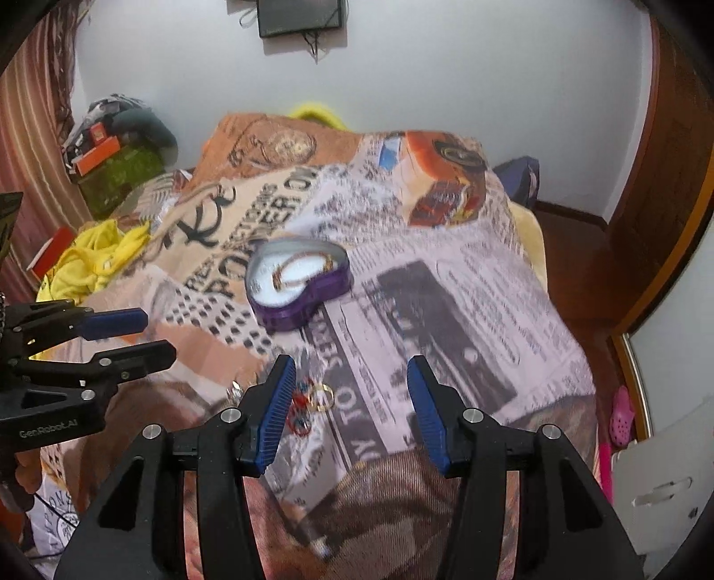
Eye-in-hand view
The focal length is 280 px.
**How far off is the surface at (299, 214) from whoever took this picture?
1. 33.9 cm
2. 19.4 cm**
1

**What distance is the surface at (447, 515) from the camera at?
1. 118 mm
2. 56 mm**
1

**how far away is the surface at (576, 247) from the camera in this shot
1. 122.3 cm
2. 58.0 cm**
1

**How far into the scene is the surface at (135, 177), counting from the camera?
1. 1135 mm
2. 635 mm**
1

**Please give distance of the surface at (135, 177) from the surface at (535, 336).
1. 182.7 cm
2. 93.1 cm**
1

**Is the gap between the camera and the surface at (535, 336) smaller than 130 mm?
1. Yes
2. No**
2

